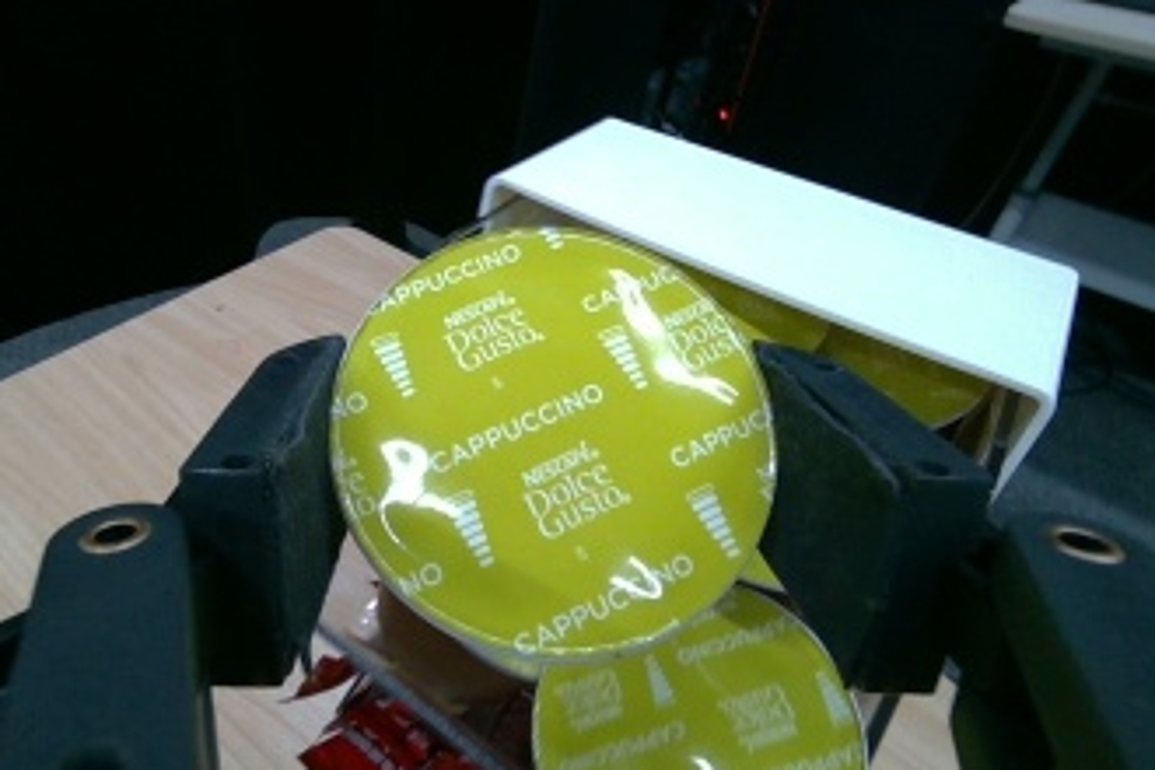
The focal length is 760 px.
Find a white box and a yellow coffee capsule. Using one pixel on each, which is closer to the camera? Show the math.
White box: at (901, 278), depth: about 17.7 cm
Yellow coffee capsule: at (551, 446), depth: about 7.9 cm
Comparison: 7.9 < 17.7
Closer: yellow coffee capsule
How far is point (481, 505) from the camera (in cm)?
7.8
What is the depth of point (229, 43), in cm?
124.5
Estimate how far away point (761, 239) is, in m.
0.187
